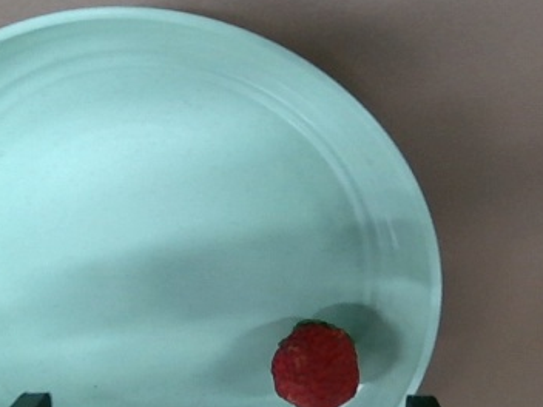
What depth would a depth sensor at the camera report for the plate located at column 110, row 207? Tell me briefly. Along the camera's viewing axis, the plate located at column 110, row 207 is 21.1cm out.
Depth reading at pixel column 173, row 145? Tell me briefly. Looking through the camera, pixel column 173, row 145 is about 20.4cm away.
Is pixel column 107, row 378 less than 20cm from the camera? No.
If I'm looking through this camera, how far away is pixel column 60, row 110? Tell me briefly. Seen from the camera, pixel column 60, row 110 lies at a depth of 19.6cm.
Estimate the camera's range to pixel column 247, row 207. Tell me briefly. From where the picture was taken, pixel column 247, row 207 is about 21.2cm away.
